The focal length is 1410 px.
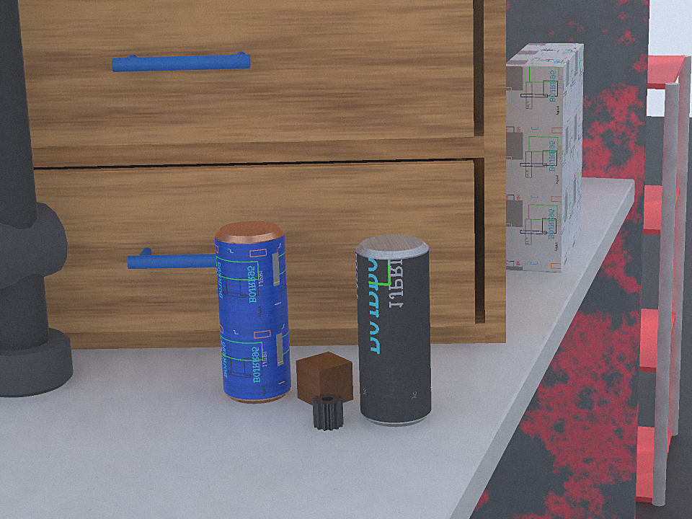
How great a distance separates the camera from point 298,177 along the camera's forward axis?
116.1 centimetres

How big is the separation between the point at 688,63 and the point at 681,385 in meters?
0.74

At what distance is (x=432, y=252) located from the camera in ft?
3.85

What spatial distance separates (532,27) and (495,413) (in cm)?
82.0

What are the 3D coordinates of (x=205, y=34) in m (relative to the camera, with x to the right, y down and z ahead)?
(-0.113, -0.180, 1.131)

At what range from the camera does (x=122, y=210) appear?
117.5cm

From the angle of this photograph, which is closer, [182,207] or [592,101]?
[182,207]

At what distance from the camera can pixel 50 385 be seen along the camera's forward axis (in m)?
1.12

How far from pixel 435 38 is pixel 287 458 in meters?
0.36

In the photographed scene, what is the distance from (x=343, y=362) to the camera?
1082mm

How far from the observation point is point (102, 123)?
3.790 feet

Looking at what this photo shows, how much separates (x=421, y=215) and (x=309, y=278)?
0.354ft

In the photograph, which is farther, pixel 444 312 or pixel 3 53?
pixel 444 312

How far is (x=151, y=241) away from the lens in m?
1.18

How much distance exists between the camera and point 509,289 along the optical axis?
4.430 feet

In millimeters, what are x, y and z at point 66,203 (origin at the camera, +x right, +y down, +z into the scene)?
(-232, -46, 1176)

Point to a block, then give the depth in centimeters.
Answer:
(324, 377), 107.0 centimeters
